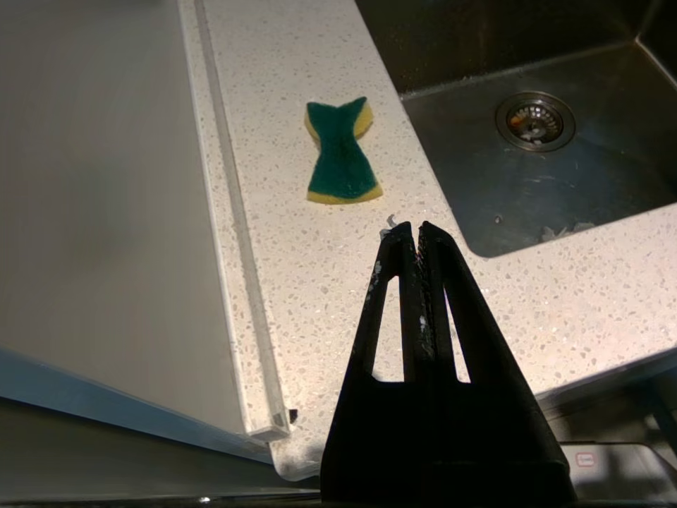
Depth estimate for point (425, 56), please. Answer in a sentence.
The range from the camera to point (425, 56) is 646 millimetres.

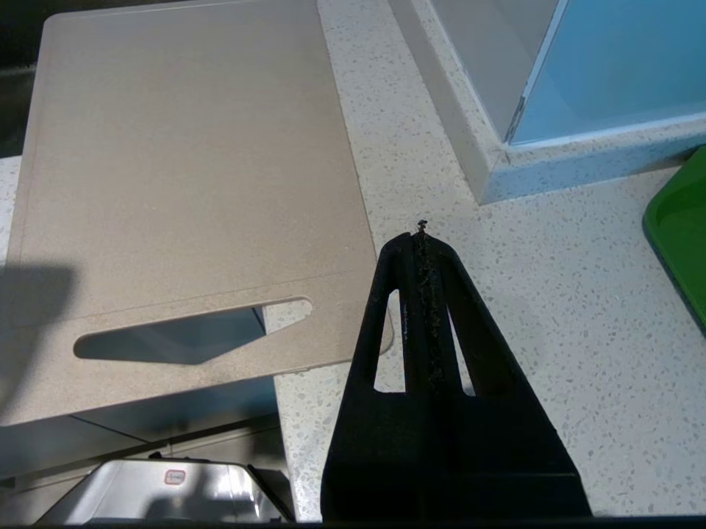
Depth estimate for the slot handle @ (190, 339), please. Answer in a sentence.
The range from the camera to the slot handle @ (190, 339) is 310 millimetres.

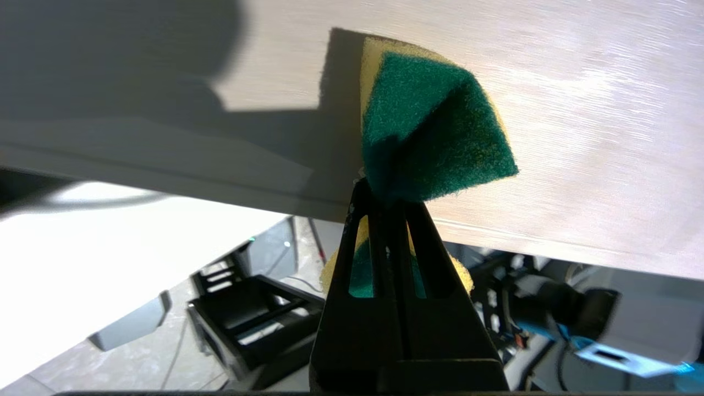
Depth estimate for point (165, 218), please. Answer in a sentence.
The range from the camera to point (165, 218) is 245 millimetres.

